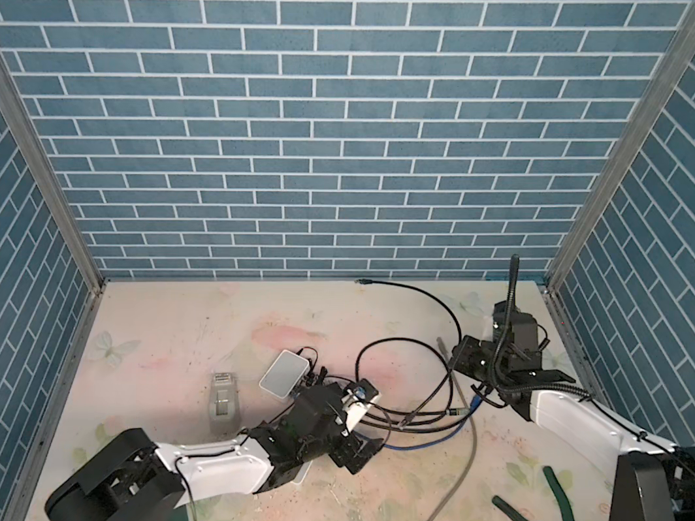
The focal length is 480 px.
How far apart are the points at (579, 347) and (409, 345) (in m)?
0.433
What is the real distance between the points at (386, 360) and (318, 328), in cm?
18.1
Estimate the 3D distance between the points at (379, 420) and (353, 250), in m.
0.450
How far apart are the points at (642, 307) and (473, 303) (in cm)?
35.7
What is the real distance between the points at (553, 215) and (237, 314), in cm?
78.6
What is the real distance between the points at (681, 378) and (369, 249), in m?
0.681
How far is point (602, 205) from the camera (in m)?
1.078
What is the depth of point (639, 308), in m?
0.966
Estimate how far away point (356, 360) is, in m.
1.084
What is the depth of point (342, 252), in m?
1.216
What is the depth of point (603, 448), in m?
0.526
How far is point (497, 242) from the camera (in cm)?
119.3
